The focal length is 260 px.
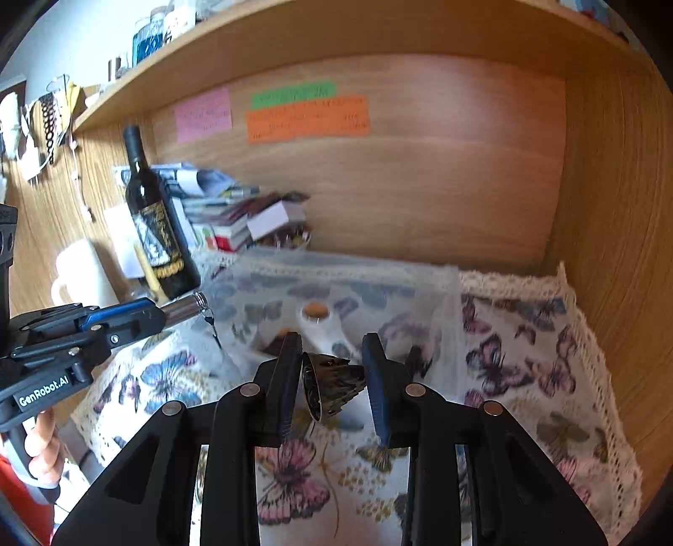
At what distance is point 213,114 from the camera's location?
0.368 meters

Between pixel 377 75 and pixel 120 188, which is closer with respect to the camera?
pixel 377 75

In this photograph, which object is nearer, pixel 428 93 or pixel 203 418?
pixel 203 418

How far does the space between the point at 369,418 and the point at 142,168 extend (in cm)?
42.2

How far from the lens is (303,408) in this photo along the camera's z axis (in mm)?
212

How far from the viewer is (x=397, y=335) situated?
27.8 cm

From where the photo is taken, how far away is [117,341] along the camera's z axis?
4.26 inches

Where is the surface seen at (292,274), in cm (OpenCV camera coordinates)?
(-5.5, -0.6, 38.6)

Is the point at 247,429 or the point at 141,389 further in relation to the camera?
the point at 141,389

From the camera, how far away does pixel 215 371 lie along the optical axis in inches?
9.84

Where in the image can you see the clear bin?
[337,293]

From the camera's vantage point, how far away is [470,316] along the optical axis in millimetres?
286

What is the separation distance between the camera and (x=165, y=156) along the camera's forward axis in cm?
44.4

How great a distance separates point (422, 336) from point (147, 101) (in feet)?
1.873

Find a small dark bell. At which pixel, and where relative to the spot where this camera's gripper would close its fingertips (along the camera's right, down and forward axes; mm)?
(332, 389), offset (0, 17, -12)

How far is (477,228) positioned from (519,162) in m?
0.130

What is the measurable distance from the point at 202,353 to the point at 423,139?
40.6 cm

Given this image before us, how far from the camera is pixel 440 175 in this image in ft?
1.100

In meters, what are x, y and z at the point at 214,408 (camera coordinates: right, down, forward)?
(-0.035, 0.040, 0.067)
